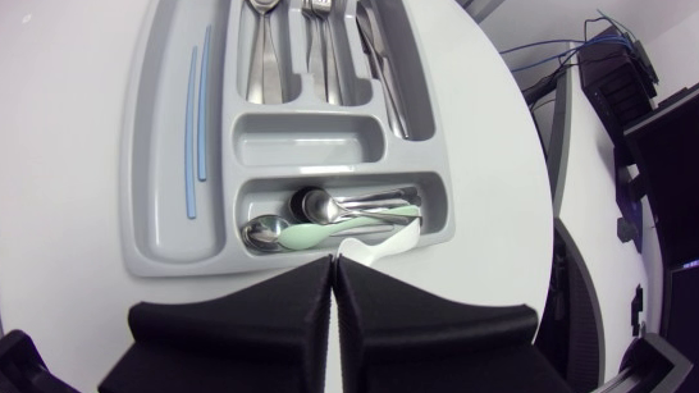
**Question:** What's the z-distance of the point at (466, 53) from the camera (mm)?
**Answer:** Roughly 396 mm from the viewpoint.

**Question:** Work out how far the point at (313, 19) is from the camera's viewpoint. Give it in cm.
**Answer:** The point at (313, 19) sits about 29.9 cm away.

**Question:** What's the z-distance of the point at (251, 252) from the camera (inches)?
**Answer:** That's 8.0 in.

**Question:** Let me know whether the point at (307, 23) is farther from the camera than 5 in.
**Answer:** yes

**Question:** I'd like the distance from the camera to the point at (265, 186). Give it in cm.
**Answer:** The depth is 22.4 cm.

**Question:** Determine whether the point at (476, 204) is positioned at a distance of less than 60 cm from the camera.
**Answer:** yes

